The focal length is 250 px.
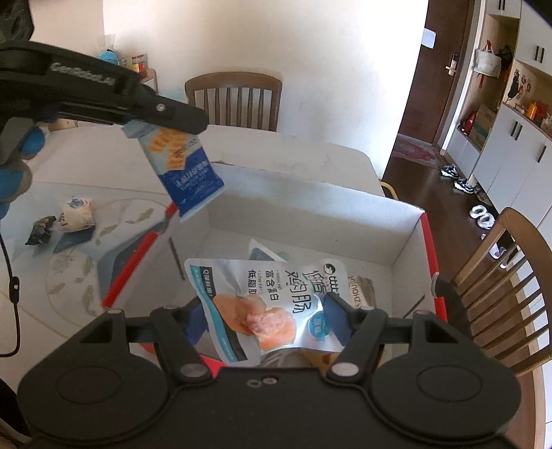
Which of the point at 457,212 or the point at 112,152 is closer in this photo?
the point at 112,152

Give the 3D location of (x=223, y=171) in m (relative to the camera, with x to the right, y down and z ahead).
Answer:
(-0.056, -0.079, 0.305)

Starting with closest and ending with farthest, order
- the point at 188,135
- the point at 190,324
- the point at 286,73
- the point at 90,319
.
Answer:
1. the point at 190,324
2. the point at 188,135
3. the point at 90,319
4. the point at 286,73

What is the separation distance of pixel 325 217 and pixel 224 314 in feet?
0.75

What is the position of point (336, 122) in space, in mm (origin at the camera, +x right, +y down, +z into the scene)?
(338, -568, 1175)

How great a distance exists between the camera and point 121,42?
0.94 metres

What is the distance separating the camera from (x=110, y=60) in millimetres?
929

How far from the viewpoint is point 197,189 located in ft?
0.63

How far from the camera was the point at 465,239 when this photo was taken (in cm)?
151.4

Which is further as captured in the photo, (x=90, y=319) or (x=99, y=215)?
(x=99, y=215)

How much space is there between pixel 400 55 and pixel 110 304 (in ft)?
4.32

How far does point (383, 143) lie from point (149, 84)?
1272 millimetres

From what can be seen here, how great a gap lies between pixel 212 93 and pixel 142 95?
117.6 centimetres

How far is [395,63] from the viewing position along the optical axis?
0.88m

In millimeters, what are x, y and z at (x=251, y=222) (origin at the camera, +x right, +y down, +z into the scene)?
(-25, -18, 354)

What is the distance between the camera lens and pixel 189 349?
65 millimetres

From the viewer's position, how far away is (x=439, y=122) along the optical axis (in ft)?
7.66

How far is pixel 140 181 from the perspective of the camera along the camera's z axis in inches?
18.02

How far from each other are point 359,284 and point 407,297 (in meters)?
0.06

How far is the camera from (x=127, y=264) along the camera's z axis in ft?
0.65

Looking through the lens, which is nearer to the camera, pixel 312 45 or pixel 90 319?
pixel 90 319

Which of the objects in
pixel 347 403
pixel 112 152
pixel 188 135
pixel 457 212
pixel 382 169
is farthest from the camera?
pixel 457 212

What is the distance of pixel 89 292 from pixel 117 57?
142.7cm
